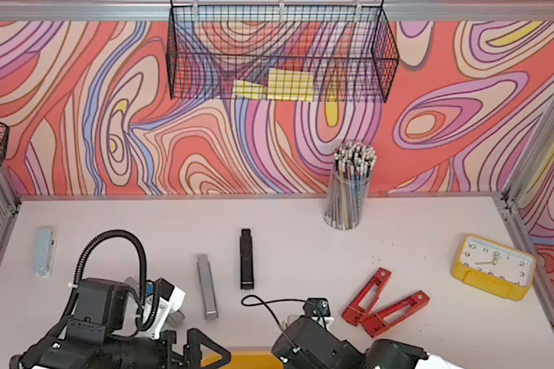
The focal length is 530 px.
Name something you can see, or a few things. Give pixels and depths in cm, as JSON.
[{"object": "black pruning pliers", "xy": [247, 283], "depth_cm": 104.5}, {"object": "yellow alarm clock", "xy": [487, 265], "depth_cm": 107.1}, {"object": "pencil holder cup with pencils", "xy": [354, 162], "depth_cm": 103.8}]
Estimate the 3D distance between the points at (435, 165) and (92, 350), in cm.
93.4
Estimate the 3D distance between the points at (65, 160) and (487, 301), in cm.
95.1
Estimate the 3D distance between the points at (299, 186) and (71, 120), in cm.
53.5
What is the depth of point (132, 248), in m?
0.71
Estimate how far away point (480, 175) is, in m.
1.25
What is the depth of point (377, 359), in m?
0.57
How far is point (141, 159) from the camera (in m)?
1.19
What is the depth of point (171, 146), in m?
1.17
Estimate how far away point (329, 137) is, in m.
1.16
